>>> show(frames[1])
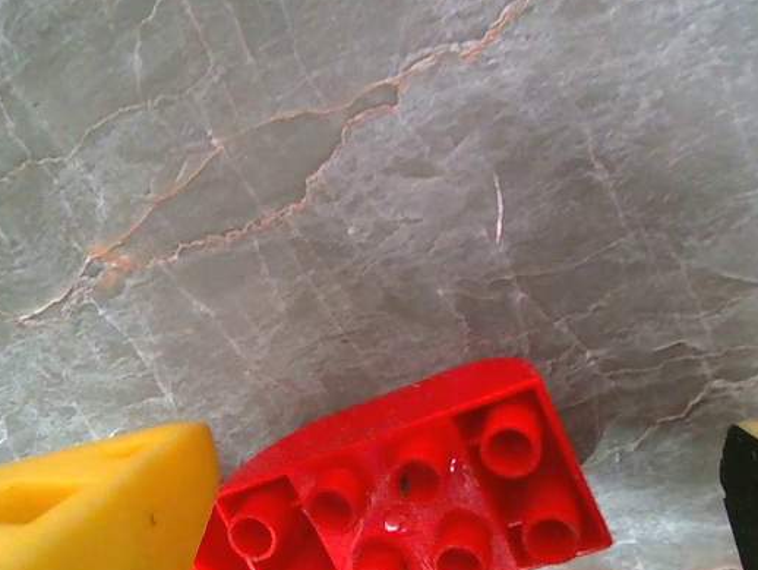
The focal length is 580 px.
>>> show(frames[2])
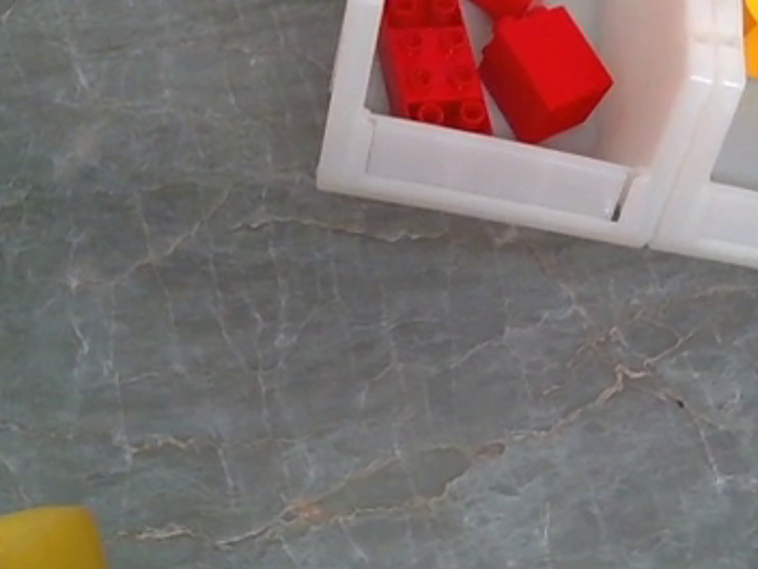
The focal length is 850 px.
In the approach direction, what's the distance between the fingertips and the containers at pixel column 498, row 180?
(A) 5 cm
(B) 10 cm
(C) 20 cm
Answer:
C
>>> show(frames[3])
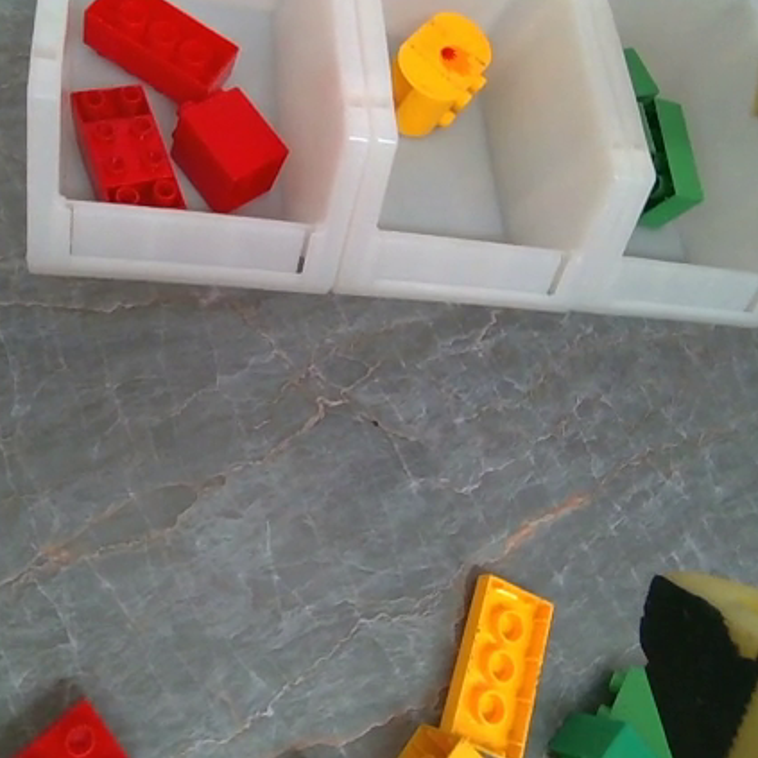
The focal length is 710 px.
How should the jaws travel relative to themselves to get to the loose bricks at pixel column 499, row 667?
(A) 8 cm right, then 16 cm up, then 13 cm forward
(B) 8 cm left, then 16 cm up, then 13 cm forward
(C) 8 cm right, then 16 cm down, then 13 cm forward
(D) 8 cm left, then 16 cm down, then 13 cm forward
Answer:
C
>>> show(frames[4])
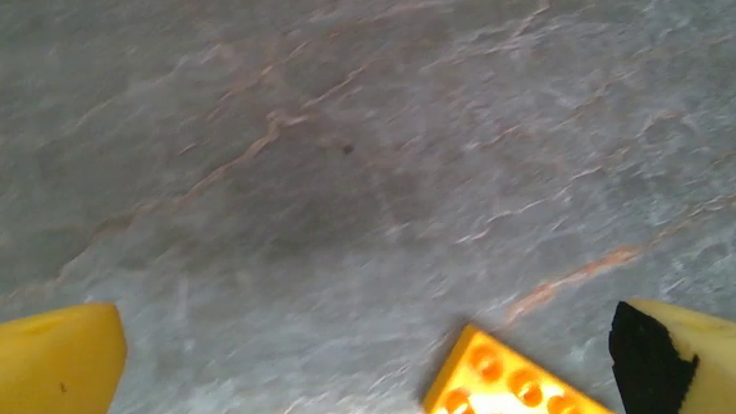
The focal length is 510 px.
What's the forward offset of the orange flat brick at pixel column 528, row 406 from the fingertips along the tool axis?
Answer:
4 cm.
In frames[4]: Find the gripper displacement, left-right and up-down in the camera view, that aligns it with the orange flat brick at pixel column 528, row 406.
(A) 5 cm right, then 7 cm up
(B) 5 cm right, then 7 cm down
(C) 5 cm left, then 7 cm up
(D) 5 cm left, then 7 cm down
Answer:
B
